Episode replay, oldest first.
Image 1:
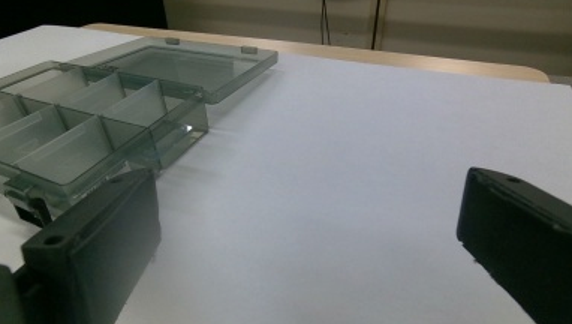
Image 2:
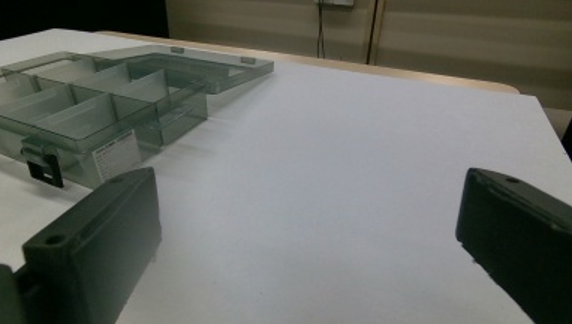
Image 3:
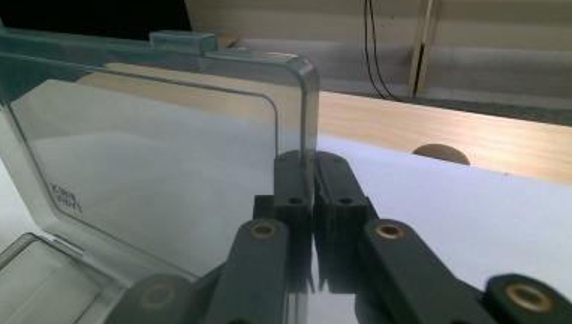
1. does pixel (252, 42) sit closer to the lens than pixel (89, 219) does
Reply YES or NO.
NO
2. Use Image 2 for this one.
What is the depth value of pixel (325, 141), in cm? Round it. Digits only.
27
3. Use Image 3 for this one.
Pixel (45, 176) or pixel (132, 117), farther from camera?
pixel (45, 176)
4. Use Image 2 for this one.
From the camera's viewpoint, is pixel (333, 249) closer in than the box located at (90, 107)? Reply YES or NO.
YES
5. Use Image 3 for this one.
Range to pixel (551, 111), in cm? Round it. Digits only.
136
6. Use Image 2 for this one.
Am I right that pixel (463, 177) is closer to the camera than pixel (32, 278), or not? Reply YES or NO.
NO
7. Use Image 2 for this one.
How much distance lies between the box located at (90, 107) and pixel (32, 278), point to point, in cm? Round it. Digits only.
22
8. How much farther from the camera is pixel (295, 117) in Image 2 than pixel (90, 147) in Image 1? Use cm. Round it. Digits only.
8
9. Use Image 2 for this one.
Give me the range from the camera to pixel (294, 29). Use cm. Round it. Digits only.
155
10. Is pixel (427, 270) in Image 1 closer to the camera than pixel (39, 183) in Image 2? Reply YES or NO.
YES
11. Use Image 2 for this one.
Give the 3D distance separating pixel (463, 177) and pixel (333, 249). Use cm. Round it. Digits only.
12
